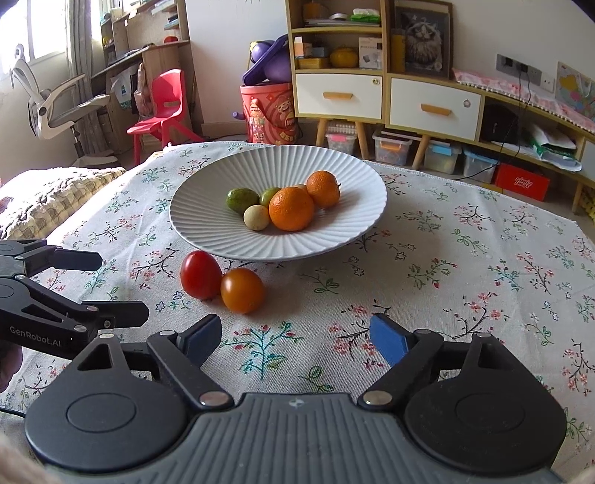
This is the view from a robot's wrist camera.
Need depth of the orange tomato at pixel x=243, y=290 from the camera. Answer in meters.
roughly 0.184 m
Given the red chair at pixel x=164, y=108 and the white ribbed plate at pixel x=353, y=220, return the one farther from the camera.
the red chair
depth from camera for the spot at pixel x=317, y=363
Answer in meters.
roughly 0.161 m
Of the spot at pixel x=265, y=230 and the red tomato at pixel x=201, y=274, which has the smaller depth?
the red tomato at pixel x=201, y=274
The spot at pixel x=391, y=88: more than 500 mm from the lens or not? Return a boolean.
true
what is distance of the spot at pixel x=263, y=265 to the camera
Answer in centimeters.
roughly 23.0 cm
